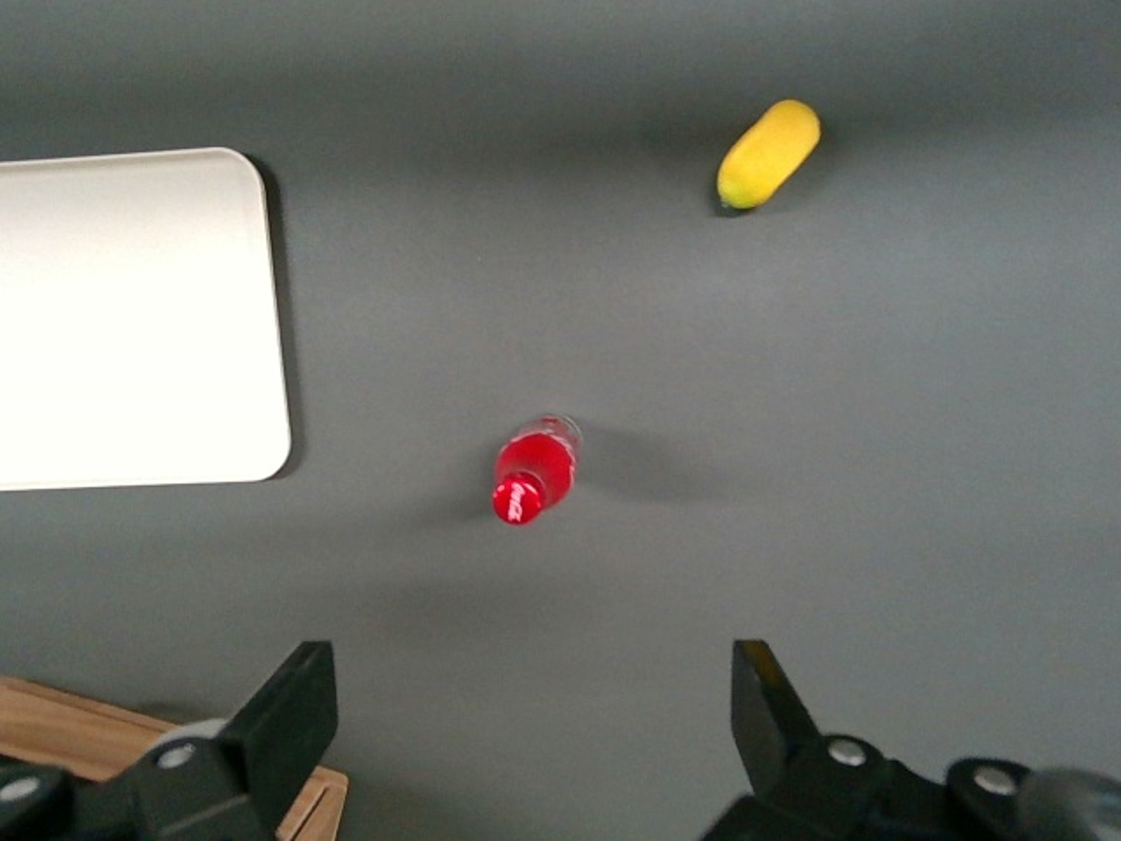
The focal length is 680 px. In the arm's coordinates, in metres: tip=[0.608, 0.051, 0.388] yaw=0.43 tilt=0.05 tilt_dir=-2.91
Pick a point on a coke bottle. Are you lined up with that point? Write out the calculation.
Coke bottle: pixel (535, 472)
Where the gripper would land: (582, 428)
Error right in the image ≈ -0.023 m
Error up in the image ≈ -0.005 m
Image right, in the arm's axes = (cos(yaw), sin(yaw)) = (cos(0.43), sin(0.43)) = (0.909, 0.417)
Image up, in the arm's axes = (-sin(yaw), cos(yaw)) = (-0.417, 0.909)
Move = error right × image right + error up × image up = -0.023 × (0.909, 0.417) + (-0.005) × (-0.417, 0.909) = (-0.019, -0.014) m
Target = tip + move = (0.608, 0.051) + (-0.019, -0.014) = (0.589, 0.037) m
Distance to move = √((-0.019)² + (-0.014)²) = 0.024 m
Lined up (within 0.02 m)? 0.024 ≥ 0.02, so no
